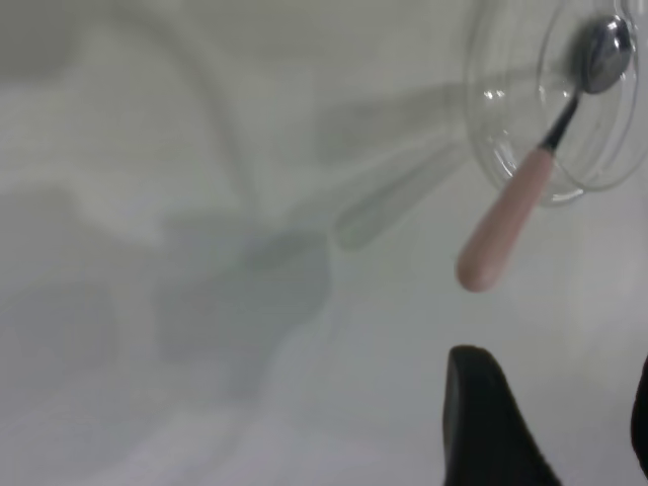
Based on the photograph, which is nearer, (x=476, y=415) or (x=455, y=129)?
(x=476, y=415)

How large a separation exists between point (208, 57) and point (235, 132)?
0.067 feet

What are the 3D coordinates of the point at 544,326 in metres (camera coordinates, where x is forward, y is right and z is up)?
(0.267, 0.091, -0.033)

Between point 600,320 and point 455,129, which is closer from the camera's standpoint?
point 455,129

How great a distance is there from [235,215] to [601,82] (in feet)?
0.538

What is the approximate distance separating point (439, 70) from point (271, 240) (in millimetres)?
81

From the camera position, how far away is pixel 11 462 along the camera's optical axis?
0.505 feet

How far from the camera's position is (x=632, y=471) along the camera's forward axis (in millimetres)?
340

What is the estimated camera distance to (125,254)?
6.28 inches

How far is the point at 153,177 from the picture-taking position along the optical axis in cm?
16.0

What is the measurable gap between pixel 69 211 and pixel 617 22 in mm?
219

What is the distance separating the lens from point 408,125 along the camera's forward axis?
0.666ft

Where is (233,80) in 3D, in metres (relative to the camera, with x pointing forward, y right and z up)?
(0.167, -0.026, 0.046)

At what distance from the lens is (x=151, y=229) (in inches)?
6.38

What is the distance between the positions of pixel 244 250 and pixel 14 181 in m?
0.061

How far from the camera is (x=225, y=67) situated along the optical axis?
0.165m

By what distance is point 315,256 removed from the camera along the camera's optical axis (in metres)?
0.193

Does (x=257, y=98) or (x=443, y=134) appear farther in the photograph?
(x=443, y=134)

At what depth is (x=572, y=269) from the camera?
27.0 cm

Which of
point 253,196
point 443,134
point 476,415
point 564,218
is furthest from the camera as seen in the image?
point 564,218

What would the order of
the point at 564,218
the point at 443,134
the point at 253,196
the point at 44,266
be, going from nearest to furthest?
the point at 44,266 < the point at 253,196 < the point at 443,134 < the point at 564,218

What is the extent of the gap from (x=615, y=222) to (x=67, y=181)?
0.231 meters

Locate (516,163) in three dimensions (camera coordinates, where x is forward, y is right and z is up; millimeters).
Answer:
(236, 70, 33)
